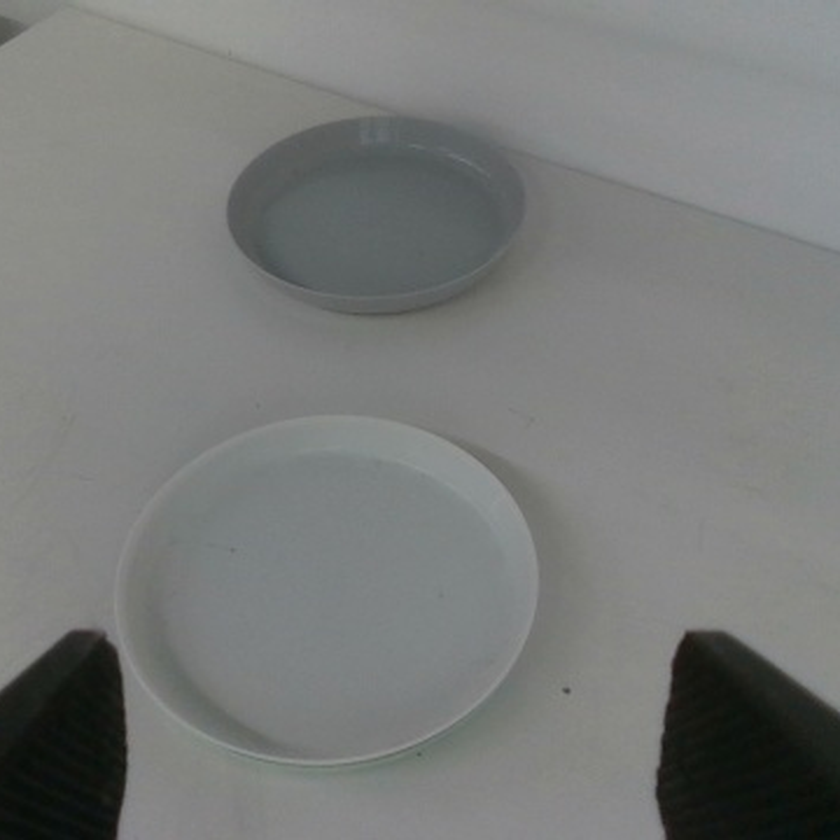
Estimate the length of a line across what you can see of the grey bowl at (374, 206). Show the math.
True size ~ 17.9 cm
Edge pixels: (227, 214), (521, 214)
Size in the image = 521 - 227 = 294 px
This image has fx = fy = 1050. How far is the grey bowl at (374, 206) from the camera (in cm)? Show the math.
Distance = focal length * true size / size in the image = 1050 * 17.9 / 294 = 63.9 cm
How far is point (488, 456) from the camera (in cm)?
52.4
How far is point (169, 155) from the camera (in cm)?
72.4
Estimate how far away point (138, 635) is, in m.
0.456
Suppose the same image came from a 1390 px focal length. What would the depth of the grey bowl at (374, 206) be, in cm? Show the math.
Distance = focal length * true size / size in the image = 1390 * 17.9 / 294 = 84.6 cm
